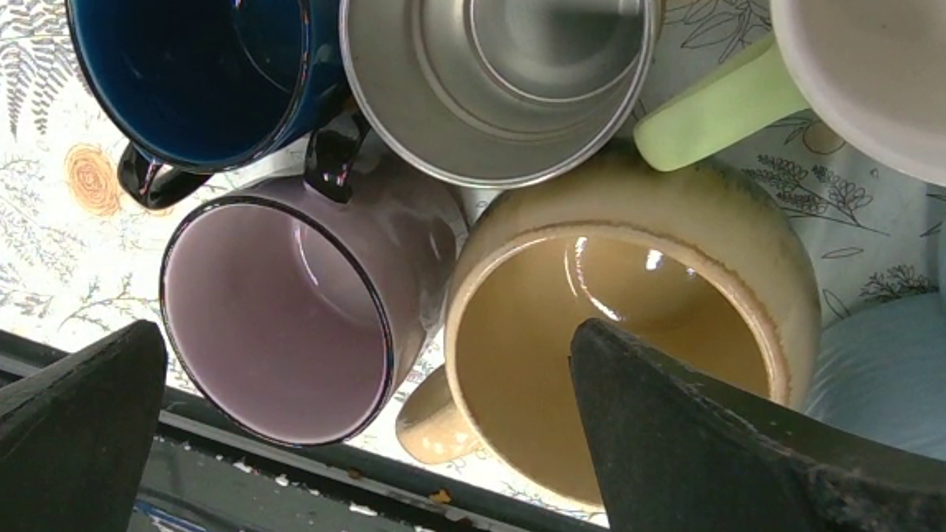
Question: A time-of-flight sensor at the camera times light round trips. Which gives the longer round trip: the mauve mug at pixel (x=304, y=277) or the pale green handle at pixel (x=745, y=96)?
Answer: the mauve mug

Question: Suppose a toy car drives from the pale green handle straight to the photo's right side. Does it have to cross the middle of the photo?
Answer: no

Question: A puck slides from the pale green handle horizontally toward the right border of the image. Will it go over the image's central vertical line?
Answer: no

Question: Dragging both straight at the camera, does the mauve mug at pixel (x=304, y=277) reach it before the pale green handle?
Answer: no

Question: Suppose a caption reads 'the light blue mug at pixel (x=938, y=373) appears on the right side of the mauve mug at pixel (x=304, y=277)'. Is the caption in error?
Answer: no

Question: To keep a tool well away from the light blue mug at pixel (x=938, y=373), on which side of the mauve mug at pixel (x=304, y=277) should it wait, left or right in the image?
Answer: left

